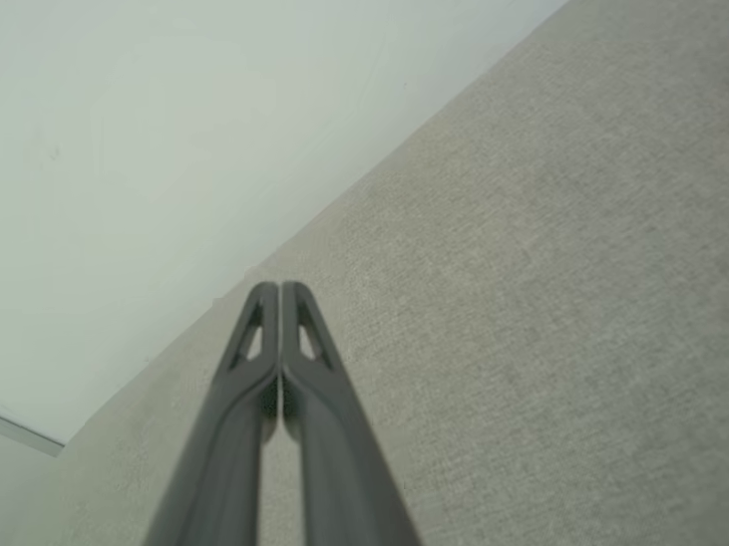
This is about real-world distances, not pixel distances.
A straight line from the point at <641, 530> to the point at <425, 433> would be 8.7 cm long.
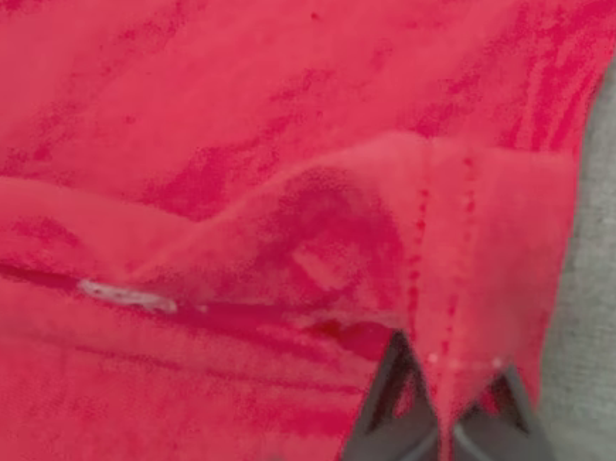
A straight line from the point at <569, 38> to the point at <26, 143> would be 13.6 cm long.
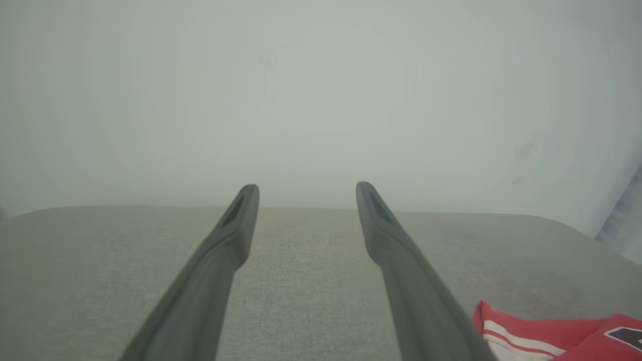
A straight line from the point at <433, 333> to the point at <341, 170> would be 58.3 cm long.
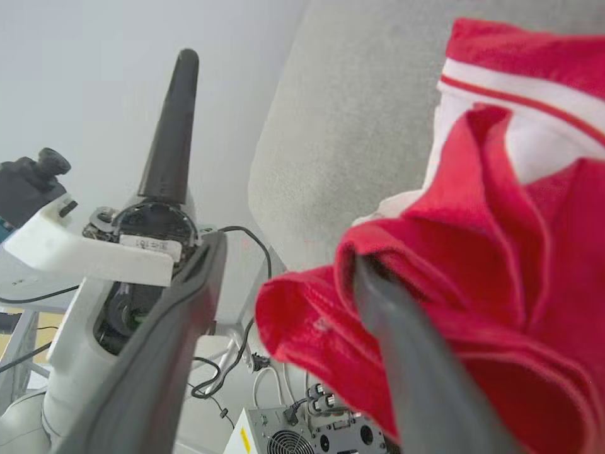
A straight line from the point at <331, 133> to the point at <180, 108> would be 16.6 cm long.
